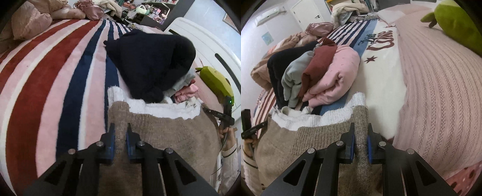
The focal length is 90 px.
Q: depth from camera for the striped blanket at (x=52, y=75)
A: 14.5 cm
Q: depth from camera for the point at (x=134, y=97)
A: 19.4 cm
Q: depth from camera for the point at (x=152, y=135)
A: 13.4 cm
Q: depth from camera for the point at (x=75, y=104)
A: 13.8 cm
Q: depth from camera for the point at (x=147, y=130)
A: 13.7 cm
